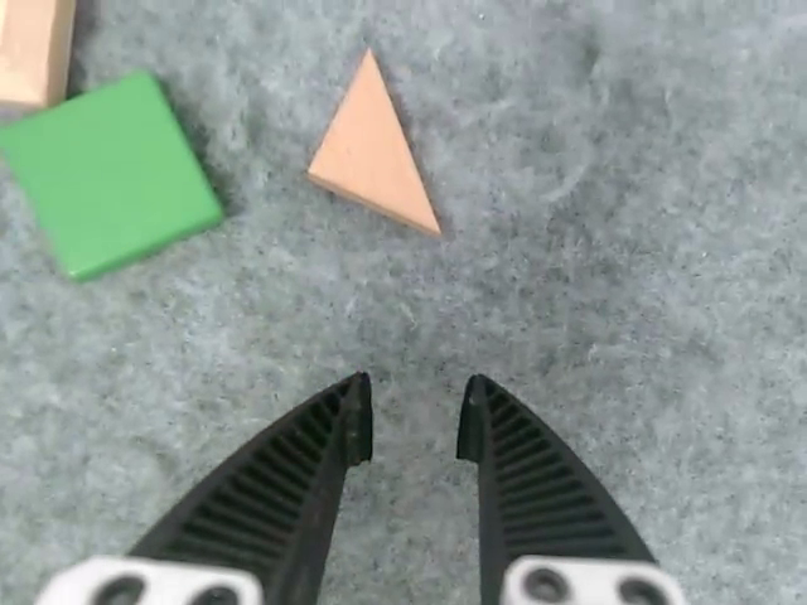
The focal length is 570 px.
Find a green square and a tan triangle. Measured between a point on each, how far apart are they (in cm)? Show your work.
Green square: at (107, 172), depth ≈ 12.3 cm
Tan triangle: at (372, 151), depth ≈ 13.7 cm
Difference in the image plane ≈ 5.7 cm
Depth difference = 13.7 − 12.3 = 1.4 cm
Total distance = √(difference in the image plane² + depth difference²) = √(5.7² + 1.4²) = 5.9 cm
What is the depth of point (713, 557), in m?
0.164
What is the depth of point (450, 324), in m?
0.147
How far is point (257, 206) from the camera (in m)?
0.139
